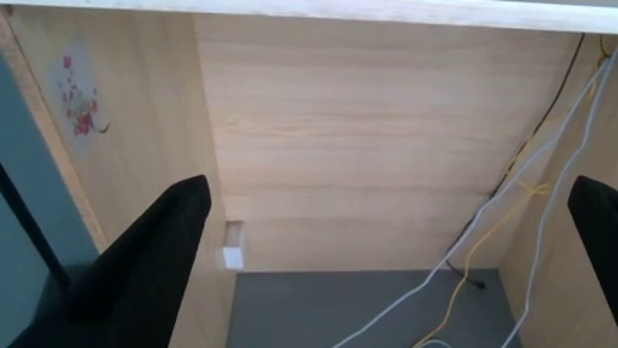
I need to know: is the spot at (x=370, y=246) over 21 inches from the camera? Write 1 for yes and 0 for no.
1
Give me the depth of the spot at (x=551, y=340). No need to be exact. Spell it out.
Thirty-nine inches.
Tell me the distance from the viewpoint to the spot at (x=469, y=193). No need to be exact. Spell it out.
Forty-two inches.
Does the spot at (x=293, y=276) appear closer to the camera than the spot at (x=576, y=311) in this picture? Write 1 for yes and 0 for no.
0
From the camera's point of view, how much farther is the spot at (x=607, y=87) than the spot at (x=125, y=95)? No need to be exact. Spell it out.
Twelve inches.
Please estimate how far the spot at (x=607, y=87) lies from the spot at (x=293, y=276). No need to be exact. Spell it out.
Thirty-two inches.
